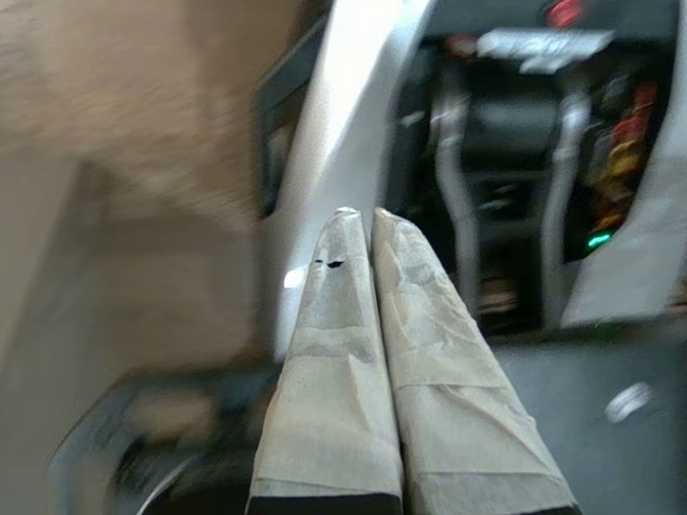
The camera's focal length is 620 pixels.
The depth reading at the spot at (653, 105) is 27.9 in.
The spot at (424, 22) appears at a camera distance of 23.3 in.
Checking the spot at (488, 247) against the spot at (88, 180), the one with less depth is the spot at (488, 247).
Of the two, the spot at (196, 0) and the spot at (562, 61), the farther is the spot at (196, 0).
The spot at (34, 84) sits 31.6 in from the camera.
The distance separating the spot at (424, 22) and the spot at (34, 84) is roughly 21.1 in.
